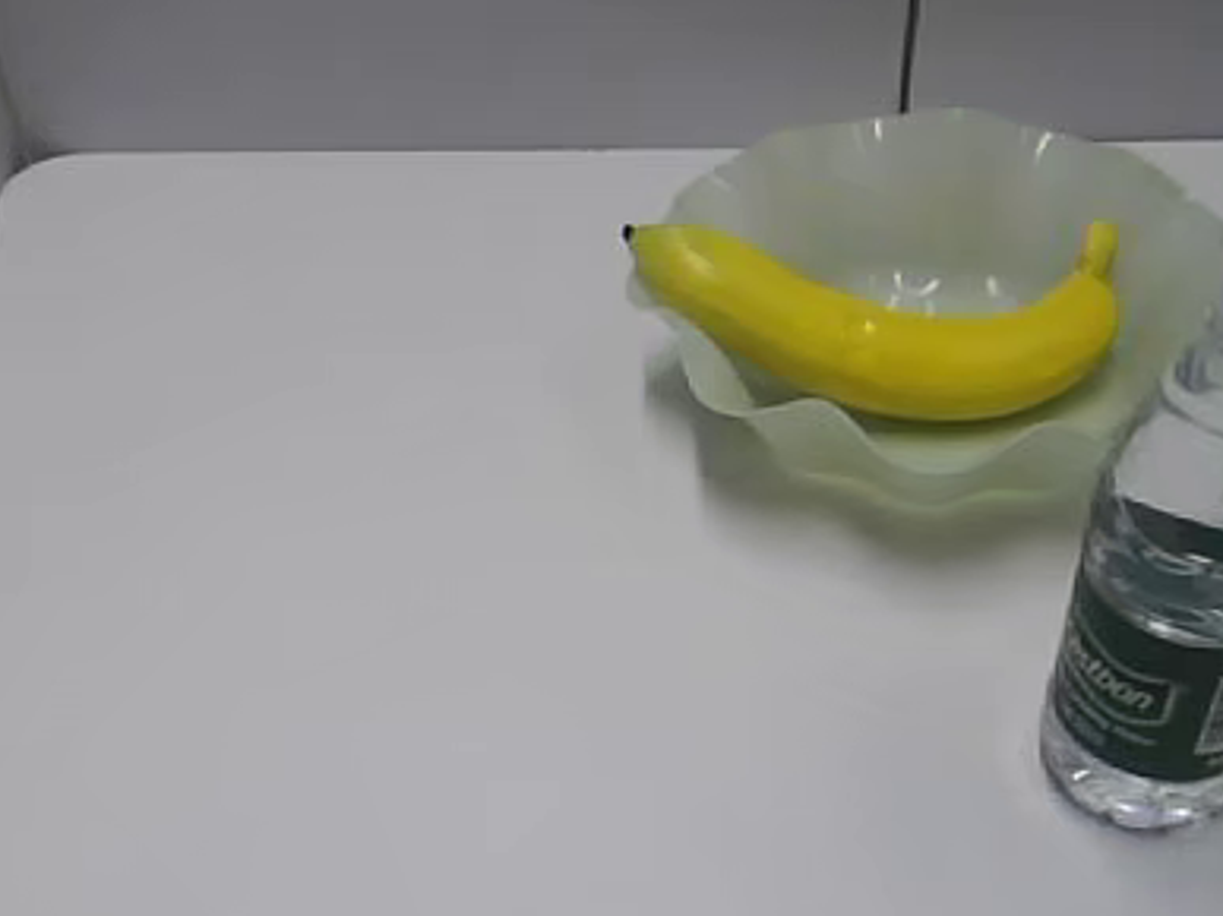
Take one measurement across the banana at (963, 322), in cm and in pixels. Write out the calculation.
Actual span ≈ 15.2 cm
Opposite edges: (697, 324), (1117, 321)
Apparent span = sqrt((1117 - 697)^2 + (324 - 321)^2) = 420 px
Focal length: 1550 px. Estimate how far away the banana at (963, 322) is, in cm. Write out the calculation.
Depth = focal length * actual span / apparent span = 1550 * 15.2 / 420 = 56.1 cm
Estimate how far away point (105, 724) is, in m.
0.469
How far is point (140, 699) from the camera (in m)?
0.476
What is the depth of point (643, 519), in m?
0.533
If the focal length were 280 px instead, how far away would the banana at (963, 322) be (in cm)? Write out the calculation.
Depth = focal length * actual span / apparent span = 280 * 15.2 / 420 = 10.1 cm
